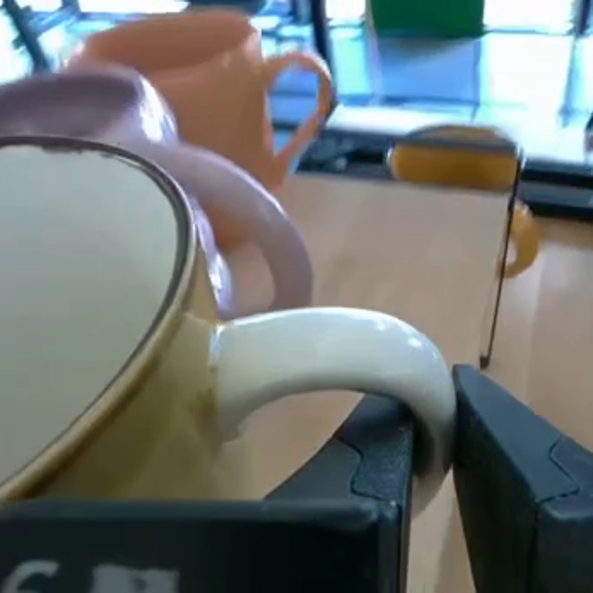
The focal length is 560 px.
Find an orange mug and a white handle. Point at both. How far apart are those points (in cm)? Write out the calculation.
Orange mug: pixel (190, 48), depth ≈ 27.9 cm
White handle: pixel (286, 352), depth ≈ 8.7 cm
Difference in the image plane ≈ 15.5 cm
Depth difference = 27.9 - 8.7 = 19.2 cm
Distance = sqrt(difference in the image plane^2 + depth difference^2) = sqrt(15.5^2 + 19.2^2) = 24.7 cm
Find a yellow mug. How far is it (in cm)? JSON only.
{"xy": [426, 164], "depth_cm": 47.1}
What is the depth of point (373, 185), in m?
0.342
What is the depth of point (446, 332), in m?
0.253
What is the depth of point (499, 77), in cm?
259.2
